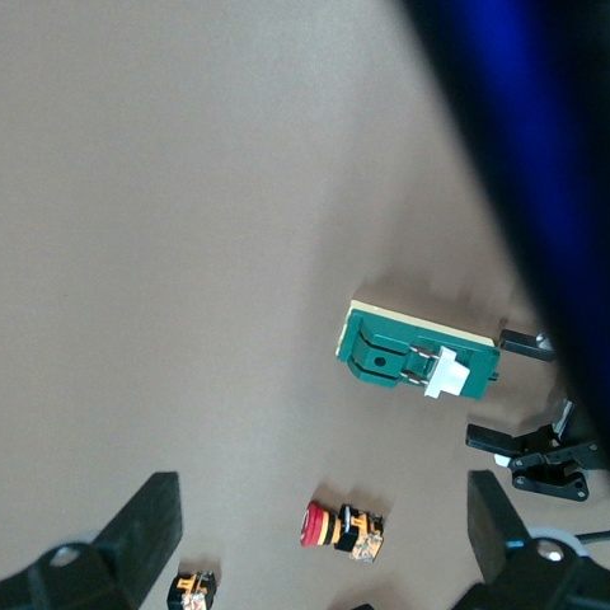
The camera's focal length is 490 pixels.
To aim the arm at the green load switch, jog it 3.5 cm to the right and 0.8 cm up.
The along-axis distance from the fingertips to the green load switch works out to 19.1 cm.
